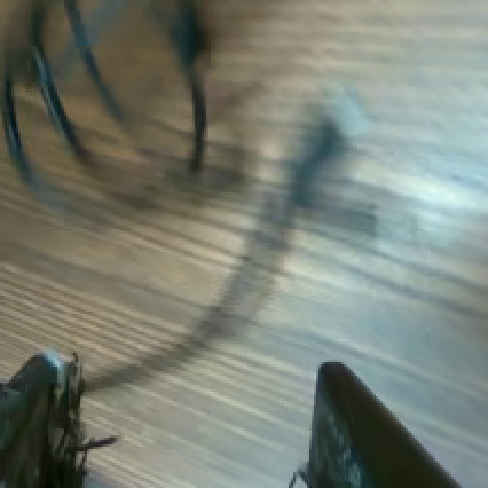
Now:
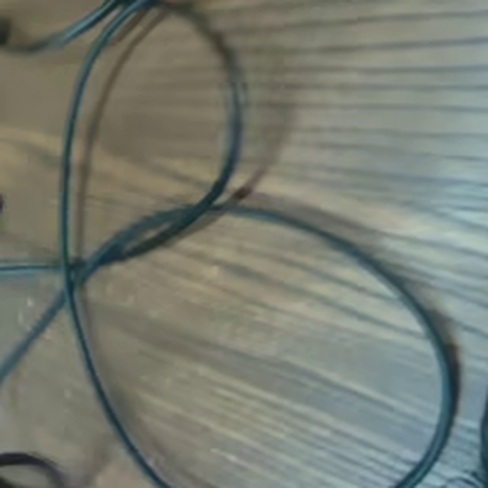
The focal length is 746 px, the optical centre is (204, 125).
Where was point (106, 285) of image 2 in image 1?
[105, 252]
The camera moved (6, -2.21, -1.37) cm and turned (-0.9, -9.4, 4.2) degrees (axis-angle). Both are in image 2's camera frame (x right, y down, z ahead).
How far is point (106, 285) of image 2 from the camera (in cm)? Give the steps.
Same point in image 1: (105, 252)
Lens distortion: small
With the camera's turn undone = (105, 252) rotated by (0.9, 9.4, -4.2) degrees = (237, 241)
Parallax in x = 237 - 106 = 131 px
Pixels from centre = 237 - 204 = 33 px
Depth = (focal length × move right - pixels from centre × move ahead) / parallax = (746 × 6 - 33 × (-1.37)) / 131 = (4476 - (-45.21)) / 131 = 4521.21 / 131 = 34.5 cm
